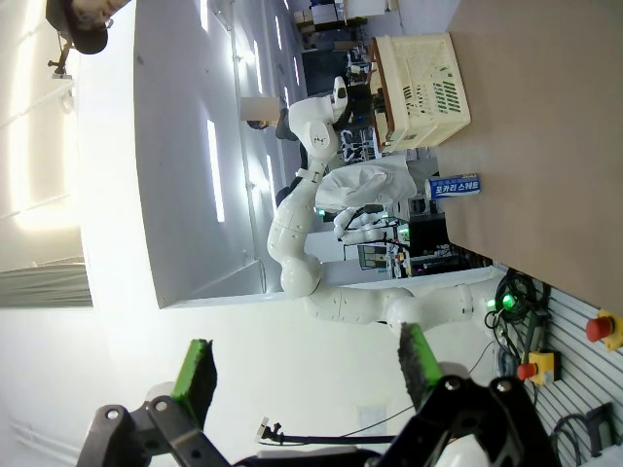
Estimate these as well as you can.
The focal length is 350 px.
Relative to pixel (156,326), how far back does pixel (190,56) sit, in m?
0.64 metres
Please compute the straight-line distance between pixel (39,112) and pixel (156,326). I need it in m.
2.69 metres
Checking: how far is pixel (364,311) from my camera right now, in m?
1.01 metres
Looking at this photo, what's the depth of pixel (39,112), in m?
2.67 metres
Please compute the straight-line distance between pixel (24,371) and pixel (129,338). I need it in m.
1.62 metres
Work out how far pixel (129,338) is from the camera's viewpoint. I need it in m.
2.11 metres
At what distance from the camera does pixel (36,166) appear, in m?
2.77 metres
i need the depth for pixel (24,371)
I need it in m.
2.36 metres
